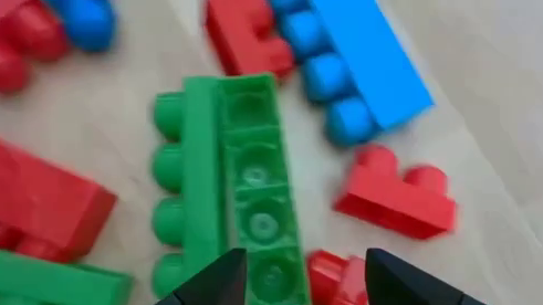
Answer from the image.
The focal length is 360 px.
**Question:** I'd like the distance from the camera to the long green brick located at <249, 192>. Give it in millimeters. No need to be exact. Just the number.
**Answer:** 188

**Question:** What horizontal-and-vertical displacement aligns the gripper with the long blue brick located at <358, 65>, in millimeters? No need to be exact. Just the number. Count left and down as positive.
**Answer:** (-41, -56)

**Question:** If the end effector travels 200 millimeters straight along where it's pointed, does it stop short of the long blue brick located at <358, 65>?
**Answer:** No

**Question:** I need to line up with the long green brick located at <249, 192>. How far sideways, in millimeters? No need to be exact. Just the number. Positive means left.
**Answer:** 23

